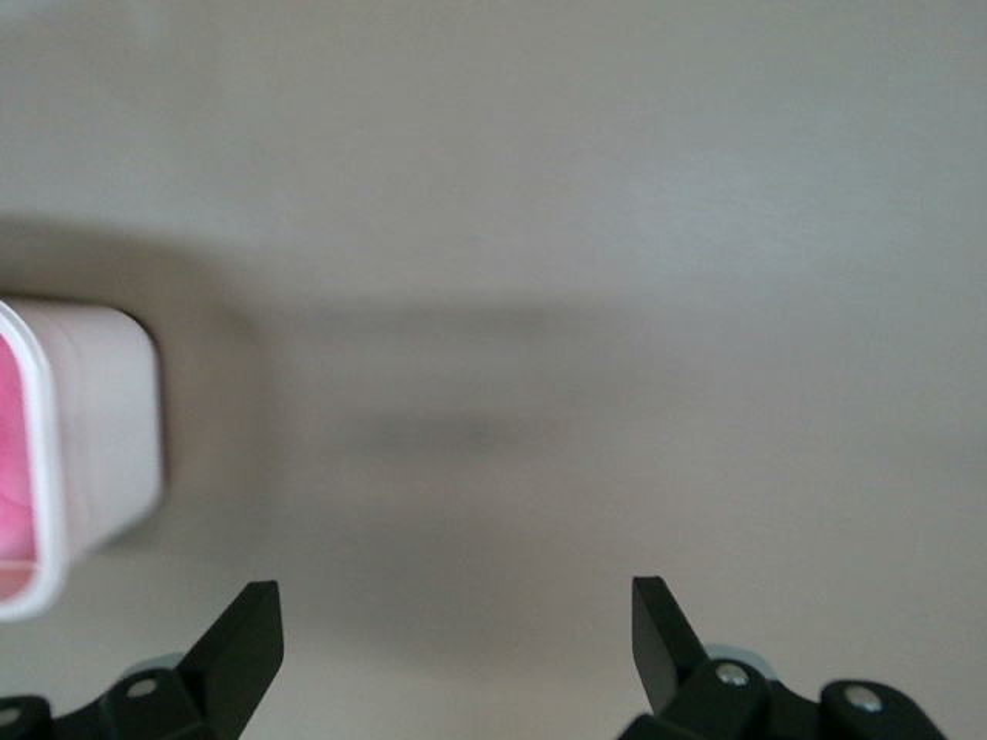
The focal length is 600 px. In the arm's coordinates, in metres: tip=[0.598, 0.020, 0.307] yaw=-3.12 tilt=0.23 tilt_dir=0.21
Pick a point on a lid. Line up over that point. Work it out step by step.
Lid: at (42, 520)
Where the gripper would land: (568, 386)
Error right in the picture ≈ -0.340 m
Error up in the picture ≈ -0.073 m
Picture right, in the arm's axes = (cos(yaw), sin(yaw)) = (cos(-3.12), sin(-3.12)) = (-1.000, -0.022)
Picture up, in the arm's axes = (-sin(yaw), cos(yaw)) = (0.022, -1.000)
Move = error right * picture right + error up * picture up = -0.340 * (-1.000, -0.022) + (-0.073) * (0.022, -1.000) = (0.338, 0.080) m
Target = tip + move = (0.598, 0.020) + (0.338, 0.080) = (0.936, 0.100) m
Distance to move = sqrt(0.338^2 + 0.080^2) = 0.347 m
Lined up before the move (within 0.02 m)? 0.347 >= 0.02, so no
